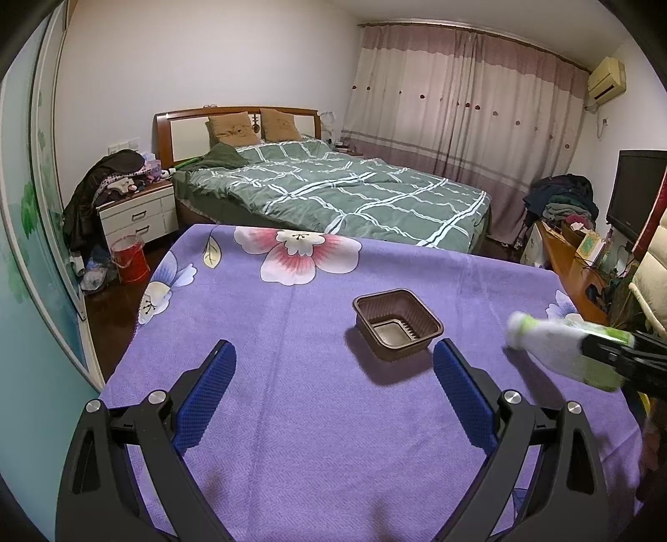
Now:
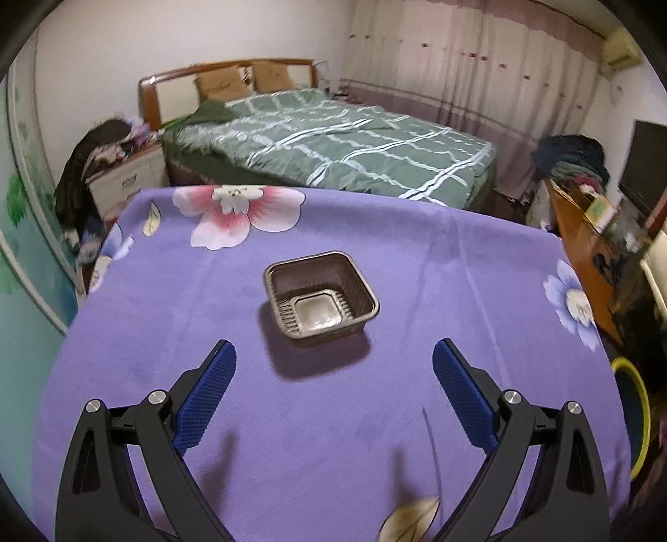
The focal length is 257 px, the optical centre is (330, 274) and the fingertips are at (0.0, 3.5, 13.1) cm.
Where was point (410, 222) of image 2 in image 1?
[444, 266]
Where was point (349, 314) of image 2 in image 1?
[415, 337]
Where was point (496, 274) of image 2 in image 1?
[512, 306]
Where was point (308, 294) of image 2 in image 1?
[381, 323]
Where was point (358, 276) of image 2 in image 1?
[422, 306]
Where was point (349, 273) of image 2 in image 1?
[413, 305]
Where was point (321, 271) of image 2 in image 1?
[390, 304]
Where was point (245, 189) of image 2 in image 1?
[307, 235]
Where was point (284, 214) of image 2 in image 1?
[344, 258]
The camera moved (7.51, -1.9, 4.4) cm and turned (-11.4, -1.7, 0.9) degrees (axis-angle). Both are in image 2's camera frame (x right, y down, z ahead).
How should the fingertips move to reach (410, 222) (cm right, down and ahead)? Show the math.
Match in image 1: (444, 266)
Lens distortion: too large to triangulate
Estimated depth ≈ 26.4 cm
Right of the camera ≈ 8.6 cm
Down from the camera ≈ -5.7 cm
From the fingertips = (right, down, depth) - fingertips = (8.6, -5.7, 26.4) - (0.0, 3.5, 13.1) = (8.6, -9.2, 13.3) cm
If I closed now, would that point be between the fingertips? no
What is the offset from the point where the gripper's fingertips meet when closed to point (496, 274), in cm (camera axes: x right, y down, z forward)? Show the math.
Match in image 1: (512, 306)
Lens distortion: too large to triangulate
Estimated depth ≈ 23.9 cm
Right of the camera ≈ 18.2 cm
Down from the camera ≈ 0.0 cm
From the fingertips = (right, down, depth) - fingertips = (18.2, 0.0, 23.9) - (0.0, 3.5, 13.1) = (18.2, -3.5, 10.8) cm
If I closed now, would that point be between the fingertips? no
